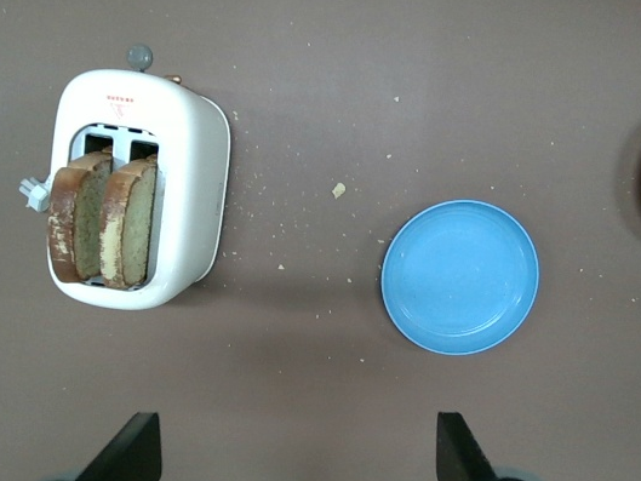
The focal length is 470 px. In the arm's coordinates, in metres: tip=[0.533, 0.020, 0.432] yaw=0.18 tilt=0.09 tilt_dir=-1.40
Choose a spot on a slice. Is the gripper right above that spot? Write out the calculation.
Slice: at (79, 182)
Where the gripper would land: (322, 234)
Gap right in the image ≈ -0.186 m
Gap up in the image ≈ 0.078 m
Image right, in the arm's axes = (cos(yaw), sin(yaw)) = (cos(0.18), sin(0.18)) = (0.984, 0.179)
Image up, in the arm's axes = (-sin(yaw), cos(yaw)) = (-0.179, 0.984)
Move = gap right × image right + gap up × image up = -0.186 × (0.984, 0.179) + 0.078 × (-0.179, 0.984) = (-0.197, 0.043) m
Goal = tip + move = (0.533, 0.020) + (-0.197, 0.043) = (0.336, 0.063) m
Distance to move = √((-0.197)² + 0.043²) = 0.202 m
Lined up (within 0.02 m)? 0.202 ≥ 0.02, so no
